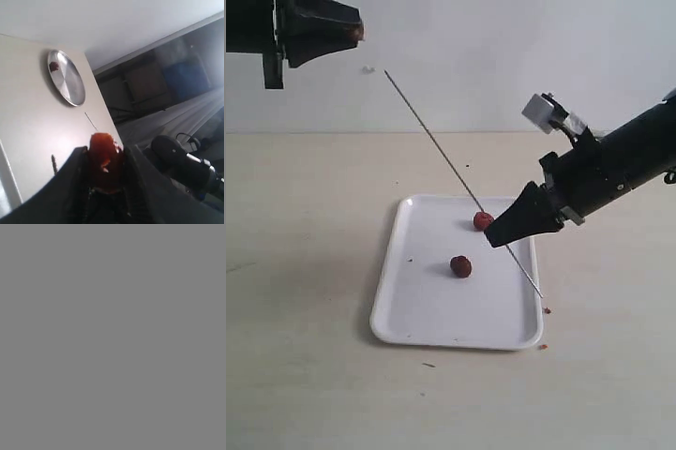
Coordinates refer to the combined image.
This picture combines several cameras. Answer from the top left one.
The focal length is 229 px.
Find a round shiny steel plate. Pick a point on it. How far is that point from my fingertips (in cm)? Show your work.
Where the fingertips would meet: at (105, 162), depth ≈ 12.0 cm
Round shiny steel plate: at (67, 84), depth ≈ 76.1 cm
Ahead = object depth - fingertip depth = 76.1 - 12.0 = 64.1 cm
Right of the fingertips ≈ -11.4 cm
Down from the fingertips ≈ -9.0 cm
Total distance = √(ahead² + right² + down²) = √(64.1² + (-11.4)² + (-9.0)²) = 65.7 cm
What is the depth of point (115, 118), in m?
2.627
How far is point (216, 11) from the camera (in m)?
1.263
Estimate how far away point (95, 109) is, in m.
0.889
